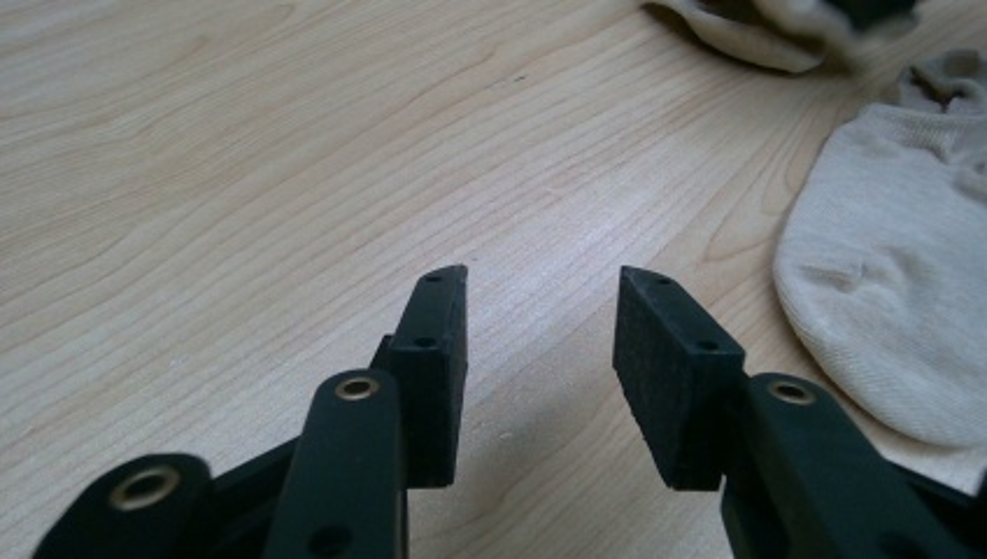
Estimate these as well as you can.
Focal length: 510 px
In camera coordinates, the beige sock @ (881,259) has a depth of 15.1cm.
